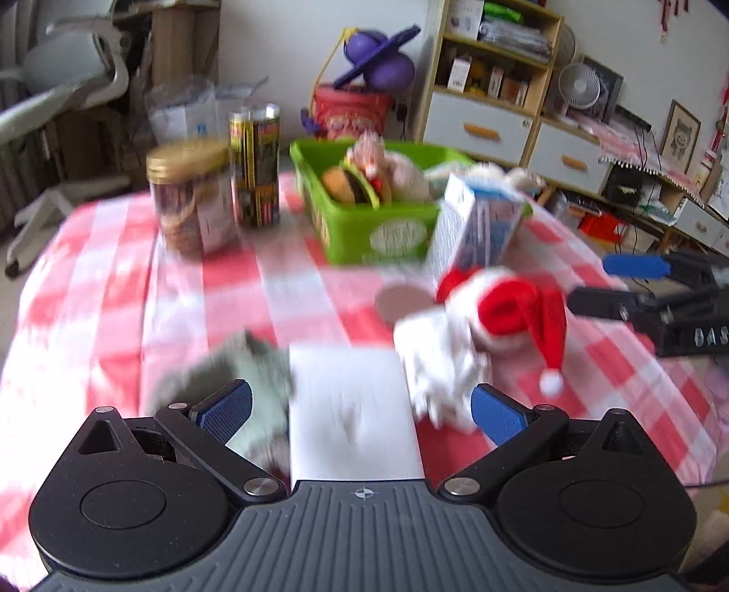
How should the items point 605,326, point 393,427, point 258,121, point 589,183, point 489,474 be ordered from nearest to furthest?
point 489,474 → point 393,427 → point 258,121 → point 605,326 → point 589,183

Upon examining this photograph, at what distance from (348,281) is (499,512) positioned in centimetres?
27.2

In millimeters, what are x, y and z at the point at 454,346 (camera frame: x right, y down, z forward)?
(59, 25, 216)

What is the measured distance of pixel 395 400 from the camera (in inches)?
7.38

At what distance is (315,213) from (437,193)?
0.157 meters

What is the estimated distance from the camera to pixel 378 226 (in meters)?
0.298

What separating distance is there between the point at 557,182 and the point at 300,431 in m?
1.276

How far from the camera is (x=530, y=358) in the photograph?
0.268 metres

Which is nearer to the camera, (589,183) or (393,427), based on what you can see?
(393,427)

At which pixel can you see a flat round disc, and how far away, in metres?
(401, 300), 0.294 metres

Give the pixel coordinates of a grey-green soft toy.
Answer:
(240, 374)

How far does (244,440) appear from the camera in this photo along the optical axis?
0.543 feet

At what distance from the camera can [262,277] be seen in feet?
0.993

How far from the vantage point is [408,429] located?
0.177 m

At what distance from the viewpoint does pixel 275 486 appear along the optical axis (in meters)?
0.060

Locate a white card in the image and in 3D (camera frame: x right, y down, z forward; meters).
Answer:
(352,419), at (-0.006, 0.059, 0.176)

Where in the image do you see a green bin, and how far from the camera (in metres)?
(365, 227), 0.295 metres

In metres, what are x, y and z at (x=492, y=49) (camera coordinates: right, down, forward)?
(0.388, -0.778, 0.751)

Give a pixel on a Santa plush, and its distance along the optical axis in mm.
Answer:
(497, 314), 221 mm

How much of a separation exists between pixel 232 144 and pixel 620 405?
1.477 feet

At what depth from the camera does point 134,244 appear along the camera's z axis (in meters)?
0.318

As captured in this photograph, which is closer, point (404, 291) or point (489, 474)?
point (489, 474)
